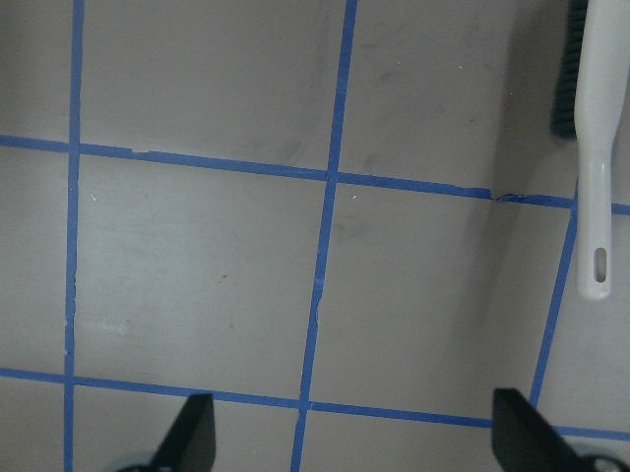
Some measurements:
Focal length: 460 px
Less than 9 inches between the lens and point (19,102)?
no
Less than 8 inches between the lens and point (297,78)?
no
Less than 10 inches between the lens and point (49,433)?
no
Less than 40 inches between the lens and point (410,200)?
yes
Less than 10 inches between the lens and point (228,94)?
no
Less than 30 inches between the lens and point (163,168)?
yes
